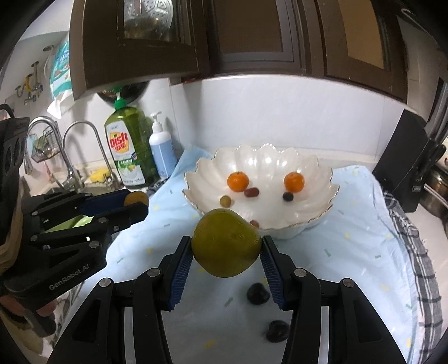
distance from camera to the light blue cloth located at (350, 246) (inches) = 8.7
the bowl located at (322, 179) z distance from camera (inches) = 11.8
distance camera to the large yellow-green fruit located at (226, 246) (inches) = 3.9
